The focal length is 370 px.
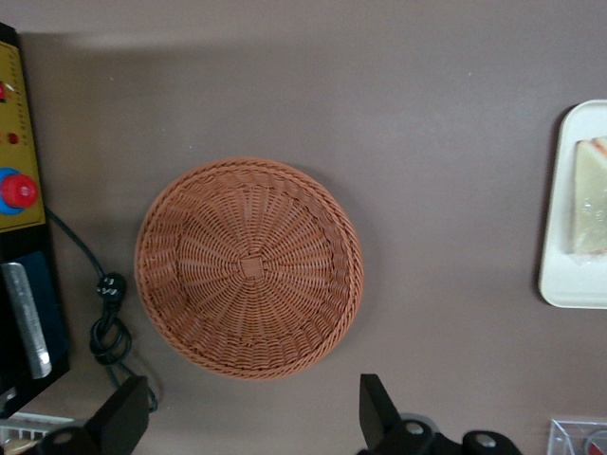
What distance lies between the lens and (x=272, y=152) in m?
0.487

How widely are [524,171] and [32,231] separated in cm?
65.4

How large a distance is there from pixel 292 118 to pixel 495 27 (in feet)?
0.887

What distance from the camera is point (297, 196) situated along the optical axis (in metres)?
0.471

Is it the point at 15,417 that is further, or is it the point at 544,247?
the point at 15,417

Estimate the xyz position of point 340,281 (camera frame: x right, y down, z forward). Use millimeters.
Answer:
(44, 63, 477)

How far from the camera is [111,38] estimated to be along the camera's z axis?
1.575 feet

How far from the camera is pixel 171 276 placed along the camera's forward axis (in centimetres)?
49.8

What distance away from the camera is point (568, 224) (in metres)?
0.472

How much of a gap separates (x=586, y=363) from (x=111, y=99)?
742mm

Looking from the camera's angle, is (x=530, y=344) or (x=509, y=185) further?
(x=530, y=344)

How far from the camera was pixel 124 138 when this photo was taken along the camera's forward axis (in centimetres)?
49.9

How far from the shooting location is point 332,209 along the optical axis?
1.473ft

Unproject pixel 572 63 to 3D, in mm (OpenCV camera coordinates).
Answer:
(324, -205, 446)

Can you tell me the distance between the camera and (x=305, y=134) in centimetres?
48.1

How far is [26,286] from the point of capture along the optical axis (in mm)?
450

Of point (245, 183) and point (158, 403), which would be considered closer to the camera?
point (245, 183)

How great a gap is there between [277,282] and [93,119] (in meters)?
0.334

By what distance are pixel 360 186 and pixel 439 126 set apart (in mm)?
124

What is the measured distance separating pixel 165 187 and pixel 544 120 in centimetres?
50.1

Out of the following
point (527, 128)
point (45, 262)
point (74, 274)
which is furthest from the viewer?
point (74, 274)

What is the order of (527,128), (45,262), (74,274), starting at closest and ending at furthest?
(527,128) → (45,262) → (74,274)

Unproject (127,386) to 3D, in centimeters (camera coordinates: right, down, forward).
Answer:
(-6.3, 5.5, 13.0)
